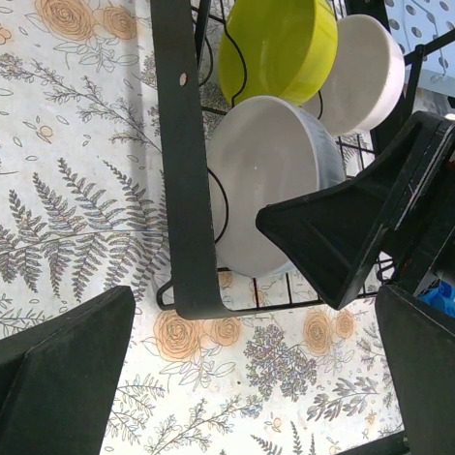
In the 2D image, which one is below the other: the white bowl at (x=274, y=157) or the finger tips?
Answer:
The finger tips
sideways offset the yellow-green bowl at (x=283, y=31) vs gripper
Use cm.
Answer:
Right: 1.8 cm
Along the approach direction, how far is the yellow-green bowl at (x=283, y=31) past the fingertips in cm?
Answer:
~26.3 cm
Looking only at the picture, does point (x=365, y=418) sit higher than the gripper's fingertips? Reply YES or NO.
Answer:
NO
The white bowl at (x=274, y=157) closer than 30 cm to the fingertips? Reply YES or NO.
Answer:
YES
